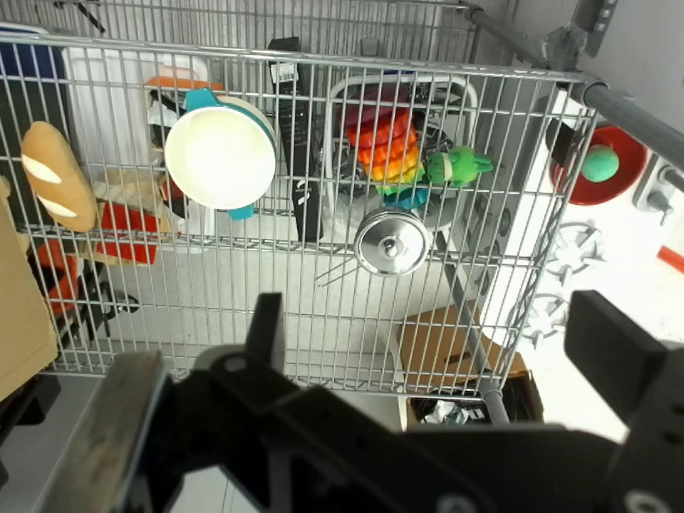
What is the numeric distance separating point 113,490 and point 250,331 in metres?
0.057

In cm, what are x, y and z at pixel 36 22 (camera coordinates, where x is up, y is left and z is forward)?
(55.9, 72.8, 124.1)

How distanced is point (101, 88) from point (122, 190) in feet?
0.787

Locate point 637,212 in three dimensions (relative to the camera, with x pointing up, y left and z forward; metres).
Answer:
(0.084, -0.567, 1.014)

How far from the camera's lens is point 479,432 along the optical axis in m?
0.097

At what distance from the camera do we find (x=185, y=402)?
11.0 centimetres

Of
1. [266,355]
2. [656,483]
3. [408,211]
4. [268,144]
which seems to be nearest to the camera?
[656,483]

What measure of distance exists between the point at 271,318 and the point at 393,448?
63mm

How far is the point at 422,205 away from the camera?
1.059 metres

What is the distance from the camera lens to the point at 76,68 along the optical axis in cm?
101.4

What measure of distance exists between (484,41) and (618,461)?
108.4 cm

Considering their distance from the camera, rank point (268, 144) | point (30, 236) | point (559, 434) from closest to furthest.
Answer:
point (559, 434)
point (268, 144)
point (30, 236)

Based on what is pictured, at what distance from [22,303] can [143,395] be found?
0.779 m

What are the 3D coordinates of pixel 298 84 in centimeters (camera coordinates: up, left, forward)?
(33.8, 8.5, 102.6)

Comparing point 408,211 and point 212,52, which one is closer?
point 212,52

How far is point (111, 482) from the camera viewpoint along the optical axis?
3.18 inches

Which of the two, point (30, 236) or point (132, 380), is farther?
point (30, 236)

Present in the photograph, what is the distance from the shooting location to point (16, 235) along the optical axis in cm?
73.8

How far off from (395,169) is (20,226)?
2.058 ft

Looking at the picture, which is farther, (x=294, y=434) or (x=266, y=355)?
(x=266, y=355)

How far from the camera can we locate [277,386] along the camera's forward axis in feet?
0.344

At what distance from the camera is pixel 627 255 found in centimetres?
106.5

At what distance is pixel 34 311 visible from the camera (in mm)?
775
